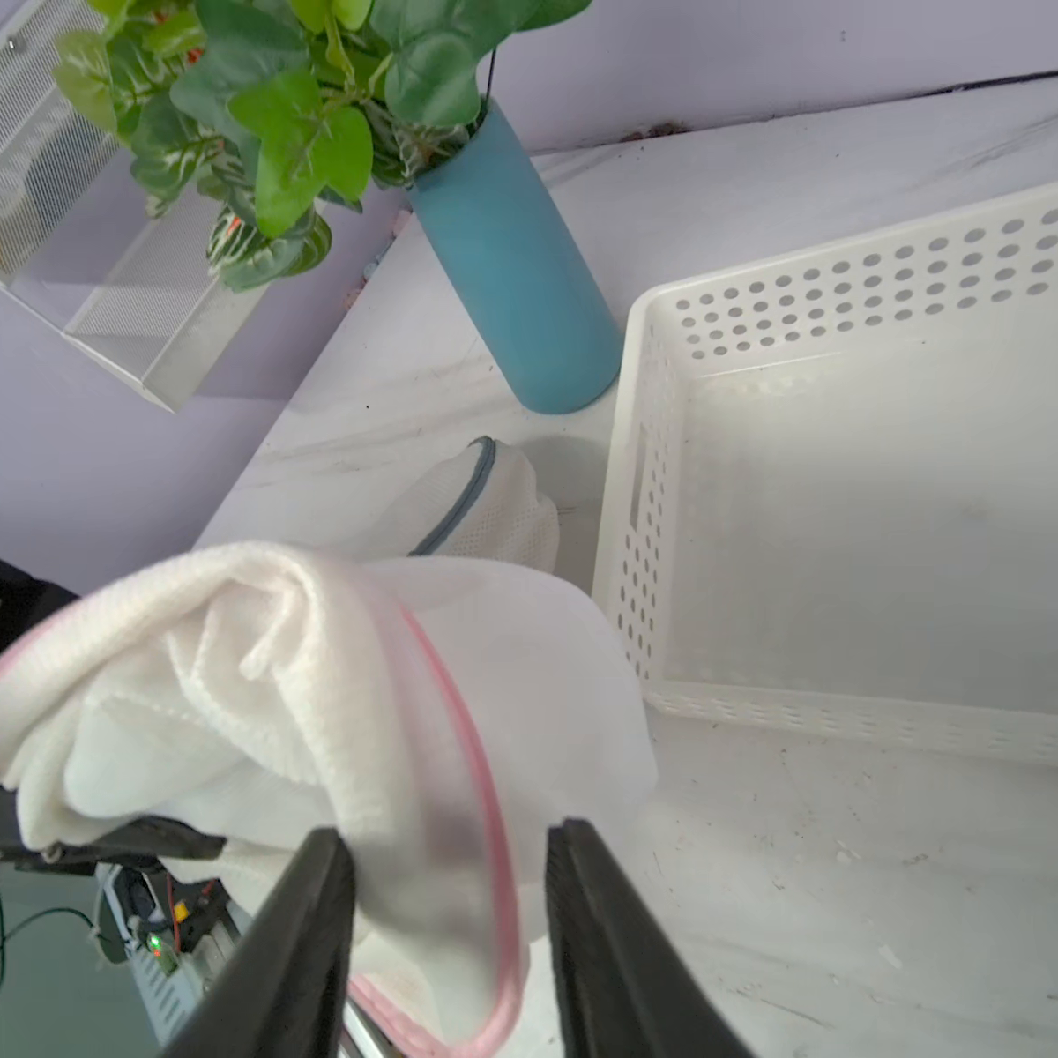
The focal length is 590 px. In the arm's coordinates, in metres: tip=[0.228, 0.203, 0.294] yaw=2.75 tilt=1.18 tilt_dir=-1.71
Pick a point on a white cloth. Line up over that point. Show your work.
White cloth: at (269, 692)
Spot straight below the gripper: (447, 854)
Gap right in the image ≈ -0.020 m
Gap up in the image ≈ 0.021 m
Image right, in the arm's axes = (cos(yaw), sin(yaw)) = (cos(2.75), sin(2.75)) = (-0.924, 0.382)
Image up, in the arm's axes = (-sin(yaw), cos(yaw)) = (-0.382, -0.924)
Move = gap right × image right + gap up × image up = -0.020 × (-0.924, 0.382) + 0.021 × (-0.382, -0.924) = (0.010, -0.027) m
Goal = tip + move = (0.228, 0.203) + (0.010, -0.027) = (0.238, 0.176) m
Length of the move = √(0.010² + (-0.027)²) = 0.029 m
Already lined up (within 0.02 m)? 0.029 ≥ 0.02, so no
